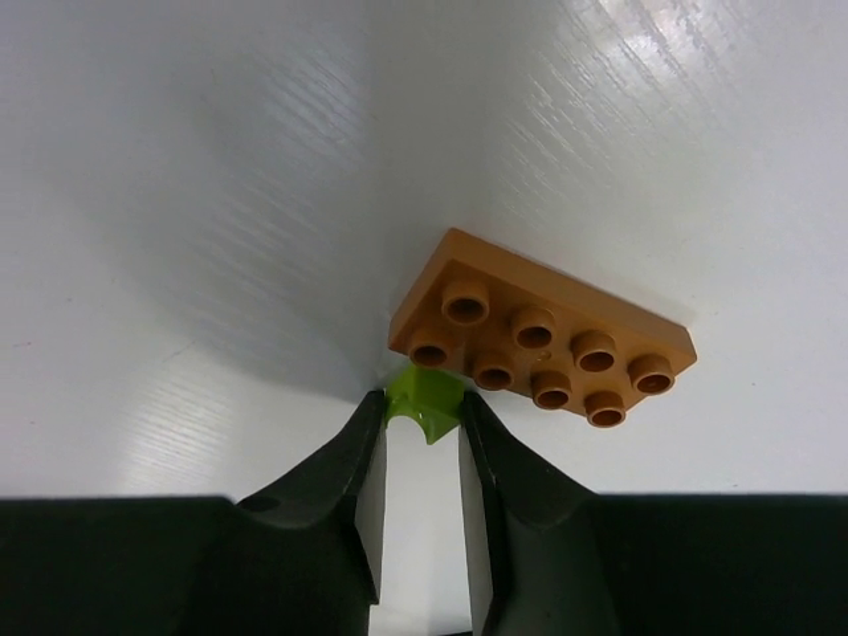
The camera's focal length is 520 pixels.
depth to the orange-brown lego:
10 centimeters
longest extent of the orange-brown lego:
6 centimeters
